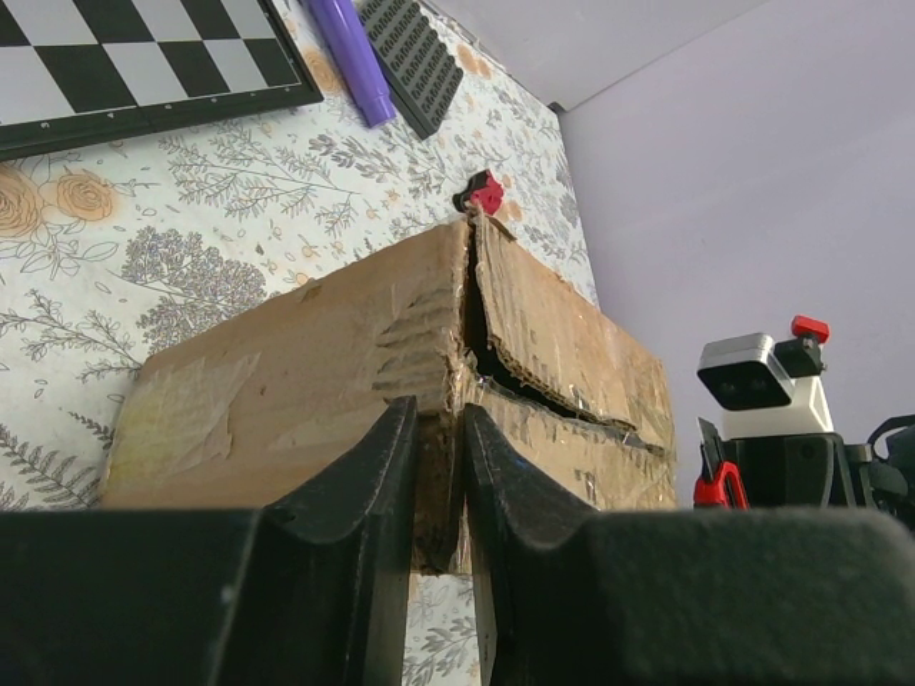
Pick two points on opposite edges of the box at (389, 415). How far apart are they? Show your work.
Physical span ≈ 25.0 cm
Endpoints: (104, 502), (633, 341)
Span in pixels = √((633 − 104)² + (502 − 341)²) = 553 px
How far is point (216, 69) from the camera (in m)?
0.360
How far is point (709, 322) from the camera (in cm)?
78.5
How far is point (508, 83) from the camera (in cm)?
78.2
